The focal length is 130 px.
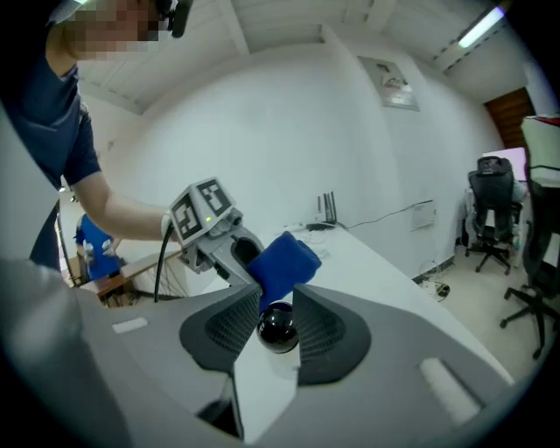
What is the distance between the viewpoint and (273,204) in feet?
3.478

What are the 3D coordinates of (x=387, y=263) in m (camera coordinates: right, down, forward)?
(0.324, 0.131, 0.317)

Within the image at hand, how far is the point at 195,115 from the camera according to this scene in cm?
100.6

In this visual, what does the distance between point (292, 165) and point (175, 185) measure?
1170mm

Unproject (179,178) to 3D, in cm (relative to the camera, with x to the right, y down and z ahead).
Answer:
(-98.2, -41.8, 111.3)

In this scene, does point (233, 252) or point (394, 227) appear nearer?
point (233, 252)

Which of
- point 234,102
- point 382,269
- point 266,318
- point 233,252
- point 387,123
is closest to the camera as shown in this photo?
point 266,318

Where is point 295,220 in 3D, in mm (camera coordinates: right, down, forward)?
(139, 8, 1065)

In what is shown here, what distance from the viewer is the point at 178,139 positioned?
3.478 ft

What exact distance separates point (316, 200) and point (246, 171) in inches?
24.39

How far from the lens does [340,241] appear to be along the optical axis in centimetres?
58.2

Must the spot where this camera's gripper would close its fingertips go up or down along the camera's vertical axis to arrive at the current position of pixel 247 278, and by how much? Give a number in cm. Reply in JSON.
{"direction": "down", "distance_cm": 3.2}

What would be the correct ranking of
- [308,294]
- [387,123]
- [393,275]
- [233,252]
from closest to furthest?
1. [308,294]
2. [233,252]
3. [393,275]
4. [387,123]

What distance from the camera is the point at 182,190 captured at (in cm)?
112.8

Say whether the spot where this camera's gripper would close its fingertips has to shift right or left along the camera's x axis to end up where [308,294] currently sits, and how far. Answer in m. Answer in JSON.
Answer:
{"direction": "right", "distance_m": 0.029}

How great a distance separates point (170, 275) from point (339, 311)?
180.1cm

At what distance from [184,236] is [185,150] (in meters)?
1.406

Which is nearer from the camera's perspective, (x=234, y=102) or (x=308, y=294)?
(x=308, y=294)

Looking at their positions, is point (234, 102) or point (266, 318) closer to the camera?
point (266, 318)

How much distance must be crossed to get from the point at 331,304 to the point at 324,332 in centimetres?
2.0

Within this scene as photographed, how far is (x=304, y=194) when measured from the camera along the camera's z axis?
1.025 meters

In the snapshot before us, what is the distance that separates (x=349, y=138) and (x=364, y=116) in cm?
27.0

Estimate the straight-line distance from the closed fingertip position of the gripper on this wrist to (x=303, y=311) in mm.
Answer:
36

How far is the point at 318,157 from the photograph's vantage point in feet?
3.168

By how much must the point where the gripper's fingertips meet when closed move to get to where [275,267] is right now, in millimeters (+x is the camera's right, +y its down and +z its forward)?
(3, 13, 72)

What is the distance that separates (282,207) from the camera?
1058 millimetres

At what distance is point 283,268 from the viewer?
6.89 inches
